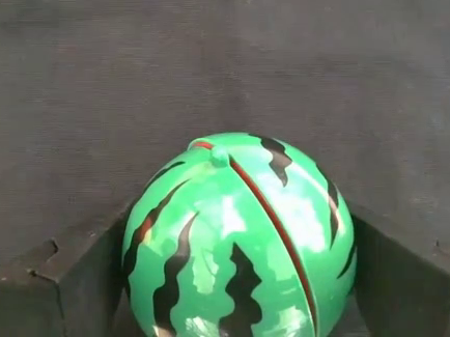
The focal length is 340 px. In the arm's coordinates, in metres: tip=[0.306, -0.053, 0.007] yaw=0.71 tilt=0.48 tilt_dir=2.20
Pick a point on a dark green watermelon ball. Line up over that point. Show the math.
Dark green watermelon ball: at (237, 235)
Spot straight below the gripper: (239, 210)
Gap right in the picture ≈ -0.007 m
Gap up in the picture ≈ -0.003 m
Picture right, in the arm's axes = (cos(yaw), sin(yaw)) = (cos(0.71), sin(0.71)) = (0.758, 0.652)
Picture up, in the arm's axes = (-sin(yaw), cos(yaw)) = (-0.652, 0.758)
Move = gap right · picture right + gap up · picture up = -0.007 · (0.758, 0.652) + (-0.003) · (-0.652, 0.758) = (-0.003, -0.007) m
Goal = tip + move = (0.306, -0.053) + (-0.003, -0.007) = (0.303, -0.060) m
Distance to move = √((-0.003)² + (-0.007)²) = 0.008 m
Lined up before moving (within 0.02 m)? 0.008 < 0.02, so yes
